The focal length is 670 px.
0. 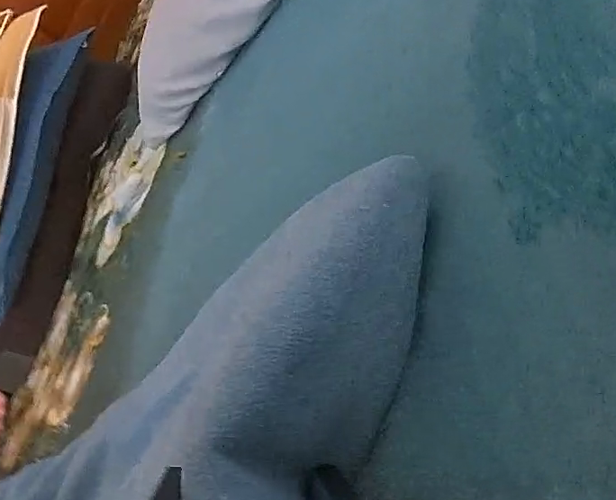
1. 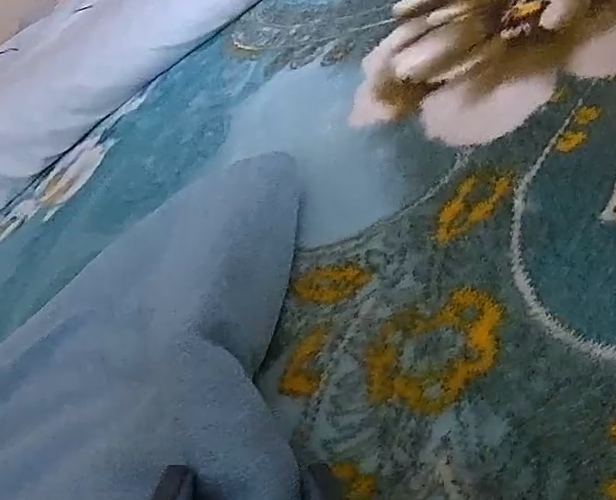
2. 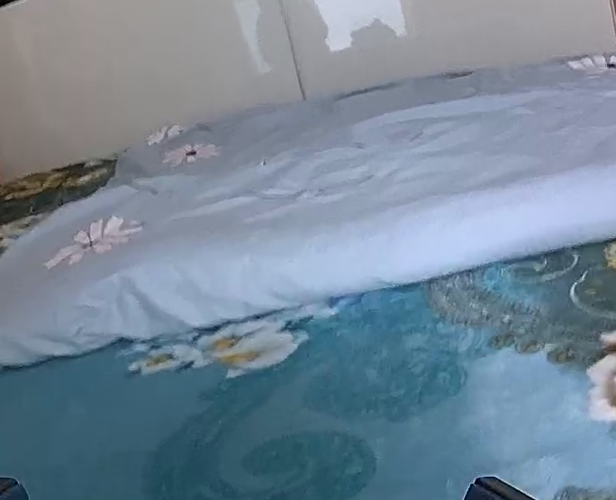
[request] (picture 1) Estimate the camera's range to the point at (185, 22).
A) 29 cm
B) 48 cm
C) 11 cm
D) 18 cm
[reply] B
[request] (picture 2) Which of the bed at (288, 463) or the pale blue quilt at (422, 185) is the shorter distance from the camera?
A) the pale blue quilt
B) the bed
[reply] B
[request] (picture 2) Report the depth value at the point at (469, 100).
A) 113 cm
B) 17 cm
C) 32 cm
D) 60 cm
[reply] A
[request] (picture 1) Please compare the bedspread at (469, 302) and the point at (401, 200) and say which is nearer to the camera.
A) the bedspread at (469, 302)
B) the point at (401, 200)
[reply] A
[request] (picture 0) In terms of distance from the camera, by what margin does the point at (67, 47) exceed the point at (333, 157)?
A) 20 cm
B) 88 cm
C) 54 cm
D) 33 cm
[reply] C
